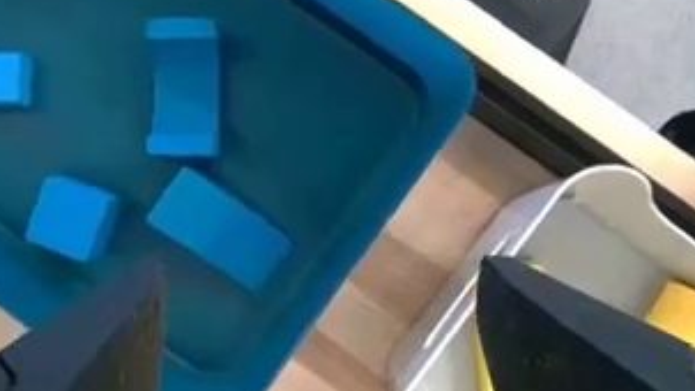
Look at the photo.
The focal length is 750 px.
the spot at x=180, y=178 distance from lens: 321 mm.
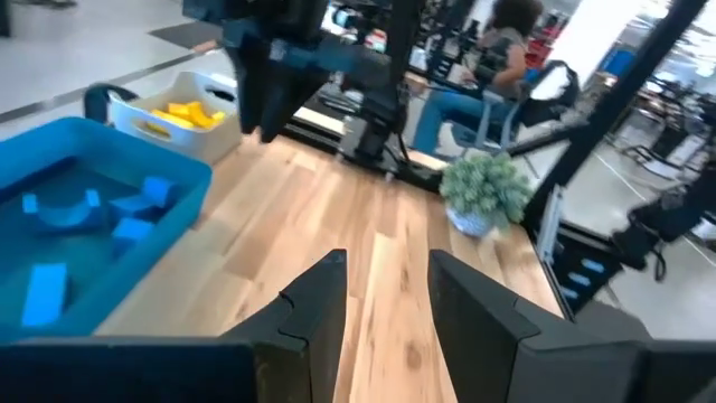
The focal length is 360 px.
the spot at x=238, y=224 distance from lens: 479 mm.
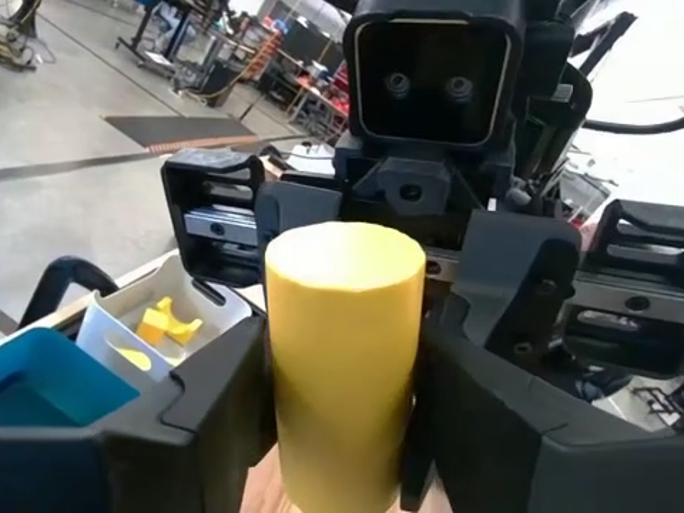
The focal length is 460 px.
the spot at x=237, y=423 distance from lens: 75 mm.
